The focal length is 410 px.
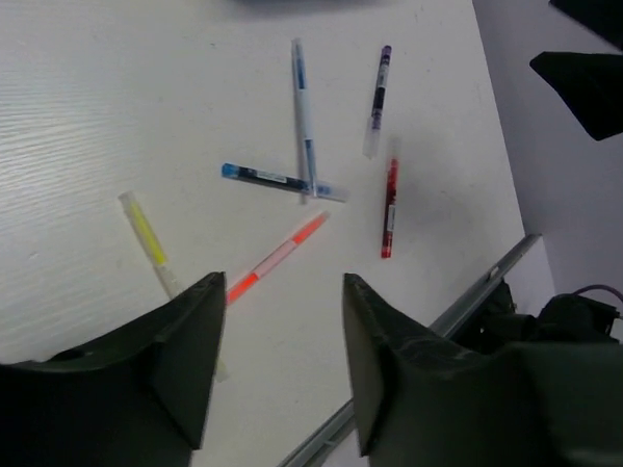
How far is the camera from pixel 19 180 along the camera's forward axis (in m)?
0.229

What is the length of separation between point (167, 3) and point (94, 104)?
10.3 cm

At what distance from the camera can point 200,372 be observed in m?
0.110

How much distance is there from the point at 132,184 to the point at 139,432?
23.3 cm

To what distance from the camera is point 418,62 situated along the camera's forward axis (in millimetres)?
529

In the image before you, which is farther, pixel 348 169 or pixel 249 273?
pixel 348 169

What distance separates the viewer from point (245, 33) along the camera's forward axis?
347 millimetres

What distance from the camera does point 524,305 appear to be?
2.262 ft

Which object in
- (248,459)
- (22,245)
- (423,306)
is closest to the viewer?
(22,245)

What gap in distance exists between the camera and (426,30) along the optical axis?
55.0 cm

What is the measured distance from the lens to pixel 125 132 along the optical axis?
27.2 centimetres

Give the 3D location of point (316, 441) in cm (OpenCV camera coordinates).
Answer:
(0.5, 18.8, 36.5)

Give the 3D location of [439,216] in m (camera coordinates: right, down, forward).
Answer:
(0.165, -0.021, 0.535)

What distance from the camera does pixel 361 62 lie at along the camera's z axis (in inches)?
17.71

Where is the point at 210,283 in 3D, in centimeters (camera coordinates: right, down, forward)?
(-3.2, 1.6, 13.0)

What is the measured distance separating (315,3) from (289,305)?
29.8 centimetres

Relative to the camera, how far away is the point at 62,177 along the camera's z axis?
9.62 inches

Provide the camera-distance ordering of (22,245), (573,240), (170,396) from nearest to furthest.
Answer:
(170,396) → (22,245) → (573,240)

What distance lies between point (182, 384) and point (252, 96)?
0.970ft

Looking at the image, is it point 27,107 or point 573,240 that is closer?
point 27,107

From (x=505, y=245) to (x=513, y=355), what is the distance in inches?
27.46

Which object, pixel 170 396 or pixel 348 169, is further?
pixel 348 169

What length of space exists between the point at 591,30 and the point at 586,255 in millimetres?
527
